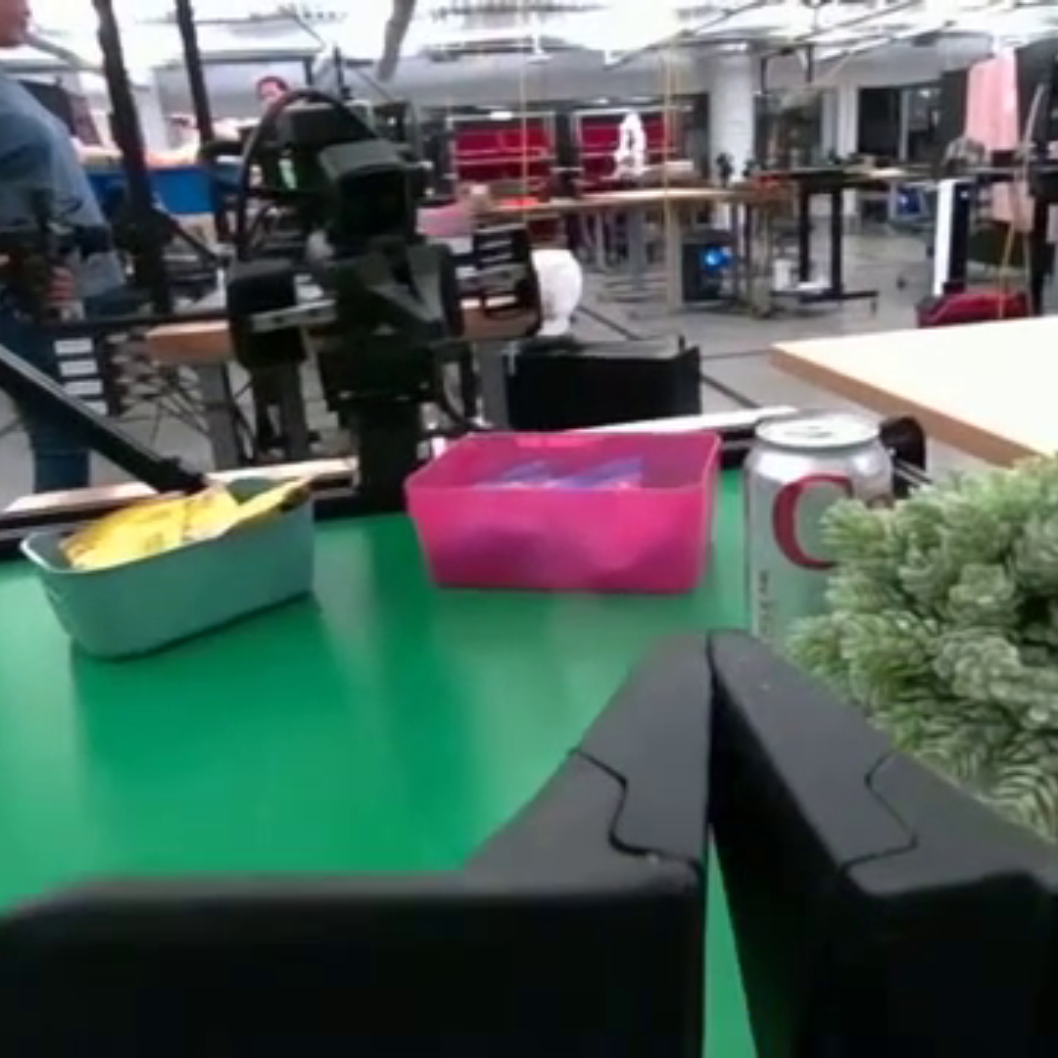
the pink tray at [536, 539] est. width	0.186 m.
